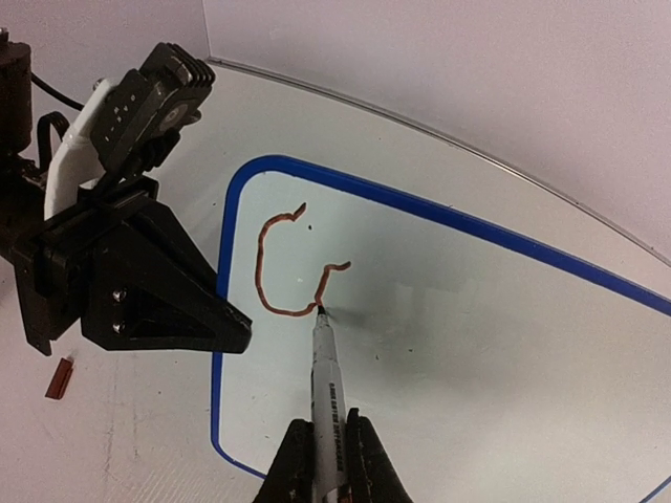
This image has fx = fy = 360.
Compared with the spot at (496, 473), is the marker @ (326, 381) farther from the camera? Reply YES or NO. NO
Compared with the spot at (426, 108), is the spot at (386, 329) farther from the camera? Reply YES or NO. NO
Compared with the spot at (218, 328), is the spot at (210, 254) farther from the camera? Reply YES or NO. YES
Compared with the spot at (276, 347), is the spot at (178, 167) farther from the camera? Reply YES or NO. YES
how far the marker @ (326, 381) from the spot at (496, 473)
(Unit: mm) 138 mm
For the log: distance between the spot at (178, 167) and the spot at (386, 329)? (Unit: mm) 374 mm
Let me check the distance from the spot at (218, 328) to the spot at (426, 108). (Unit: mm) 454 mm
